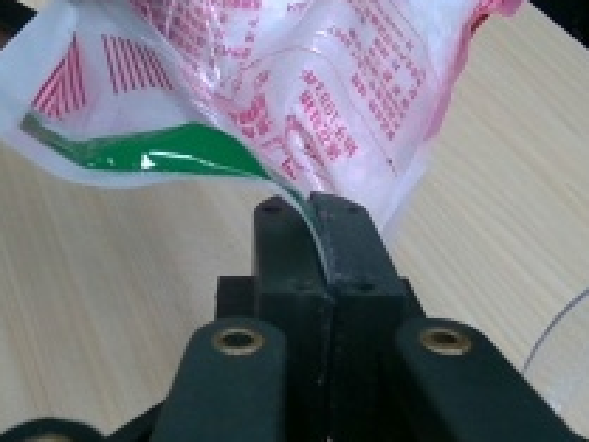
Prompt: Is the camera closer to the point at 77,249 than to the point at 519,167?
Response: Yes

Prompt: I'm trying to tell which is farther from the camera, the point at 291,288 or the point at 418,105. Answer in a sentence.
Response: The point at 418,105 is the more distant one.

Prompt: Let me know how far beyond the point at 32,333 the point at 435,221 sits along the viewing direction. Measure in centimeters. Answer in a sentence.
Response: The point at 435,221 is farther by 11.0 cm.

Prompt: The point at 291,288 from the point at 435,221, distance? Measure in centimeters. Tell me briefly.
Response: ~29.8 cm

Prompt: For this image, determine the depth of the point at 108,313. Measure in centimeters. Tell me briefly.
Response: 27.4 cm from the camera.

